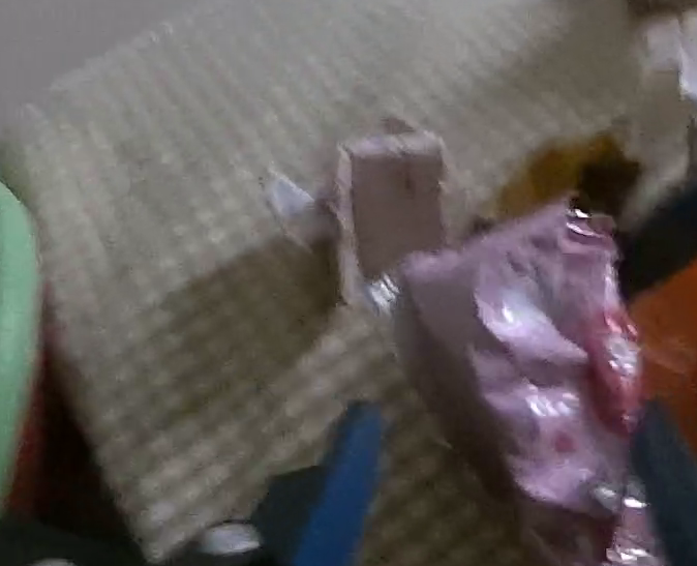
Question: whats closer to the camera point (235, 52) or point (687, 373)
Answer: Point (687, 373) is closer.

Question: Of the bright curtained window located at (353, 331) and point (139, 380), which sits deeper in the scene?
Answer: I can't see the bright curtained window here.

